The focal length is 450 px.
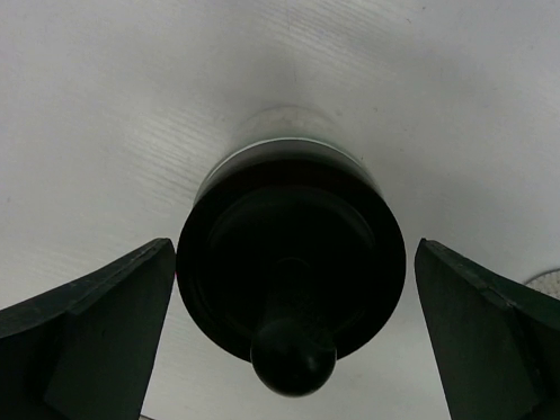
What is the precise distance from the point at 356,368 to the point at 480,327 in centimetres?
17.5

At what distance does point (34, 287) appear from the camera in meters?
0.242

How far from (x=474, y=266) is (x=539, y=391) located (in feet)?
0.141

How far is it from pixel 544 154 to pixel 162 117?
0.614 ft

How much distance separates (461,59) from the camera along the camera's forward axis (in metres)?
0.199

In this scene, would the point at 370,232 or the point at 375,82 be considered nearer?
the point at 370,232

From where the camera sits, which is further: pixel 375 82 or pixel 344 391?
pixel 344 391

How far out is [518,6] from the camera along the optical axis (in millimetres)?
190

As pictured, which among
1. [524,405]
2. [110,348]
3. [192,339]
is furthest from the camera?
[192,339]

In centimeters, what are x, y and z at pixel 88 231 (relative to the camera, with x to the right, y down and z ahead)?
(-9.8, 1.1, 23.0)

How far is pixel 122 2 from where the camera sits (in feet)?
0.632

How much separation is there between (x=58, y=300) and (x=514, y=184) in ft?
0.683

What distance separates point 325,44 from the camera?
0.648 ft

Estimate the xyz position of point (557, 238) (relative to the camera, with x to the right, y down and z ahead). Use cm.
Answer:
(14.6, 1.5, 22.8)

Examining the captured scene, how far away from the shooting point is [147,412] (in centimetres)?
27.0

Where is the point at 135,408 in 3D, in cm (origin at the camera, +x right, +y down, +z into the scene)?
(-3.8, 5.2, 11.9)

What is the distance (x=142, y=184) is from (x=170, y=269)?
3.35 inches

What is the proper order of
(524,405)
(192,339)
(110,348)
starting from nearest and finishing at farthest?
1. (524,405)
2. (110,348)
3. (192,339)

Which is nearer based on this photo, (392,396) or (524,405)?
(524,405)

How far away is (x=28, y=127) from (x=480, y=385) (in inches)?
8.47

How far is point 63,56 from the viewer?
20.1 centimetres

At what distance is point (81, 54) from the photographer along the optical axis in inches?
7.89

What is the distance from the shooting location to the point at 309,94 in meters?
0.205
